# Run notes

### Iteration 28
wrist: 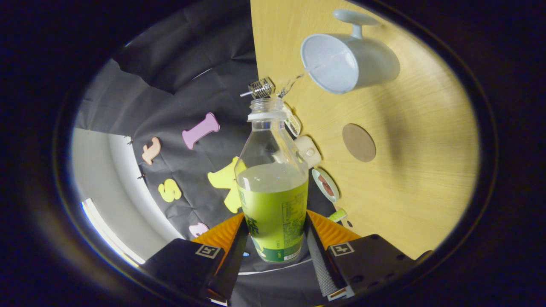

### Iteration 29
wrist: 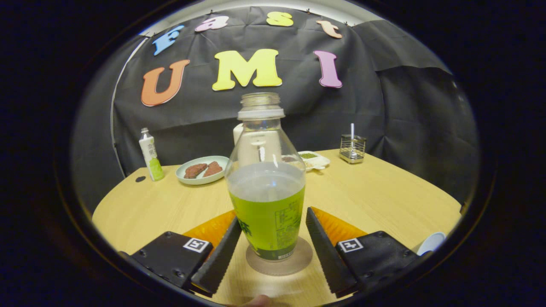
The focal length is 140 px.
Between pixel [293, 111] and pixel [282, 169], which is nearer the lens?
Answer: pixel [282, 169]
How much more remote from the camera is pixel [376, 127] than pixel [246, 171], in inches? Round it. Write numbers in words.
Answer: twenty-five inches
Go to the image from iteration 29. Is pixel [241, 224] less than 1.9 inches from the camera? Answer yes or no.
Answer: no
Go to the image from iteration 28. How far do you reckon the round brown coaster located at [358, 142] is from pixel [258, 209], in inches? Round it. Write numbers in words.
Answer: twelve inches
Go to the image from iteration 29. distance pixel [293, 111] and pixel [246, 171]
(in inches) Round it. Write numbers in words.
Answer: twenty-three inches
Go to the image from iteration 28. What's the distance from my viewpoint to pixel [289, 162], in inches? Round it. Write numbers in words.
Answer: four inches
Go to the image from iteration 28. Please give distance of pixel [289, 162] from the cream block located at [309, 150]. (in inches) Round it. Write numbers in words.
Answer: sixteen inches
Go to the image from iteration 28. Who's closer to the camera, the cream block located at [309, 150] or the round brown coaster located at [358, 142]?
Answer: the round brown coaster
